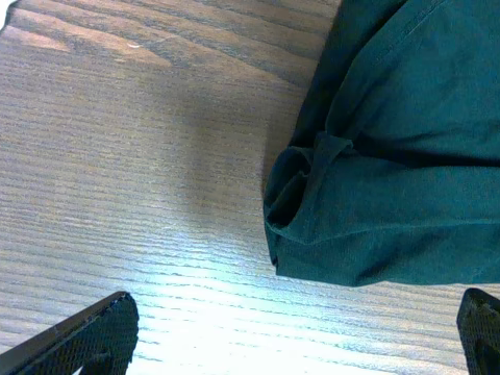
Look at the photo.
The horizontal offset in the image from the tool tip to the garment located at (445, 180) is 10 centimetres to the right.
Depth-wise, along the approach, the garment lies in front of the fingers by 12 centimetres.
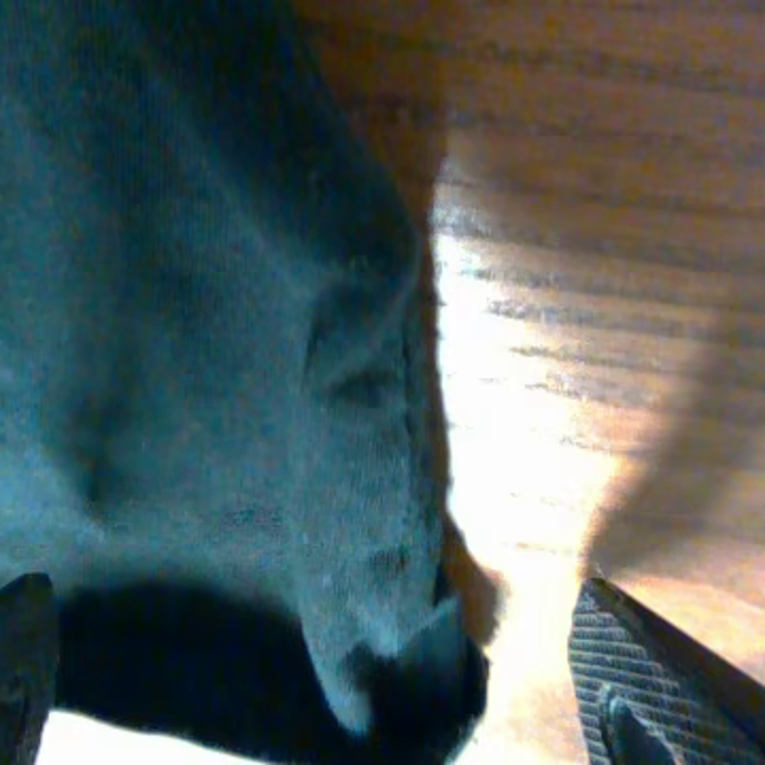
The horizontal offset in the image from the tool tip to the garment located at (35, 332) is 3 centimetres to the left.
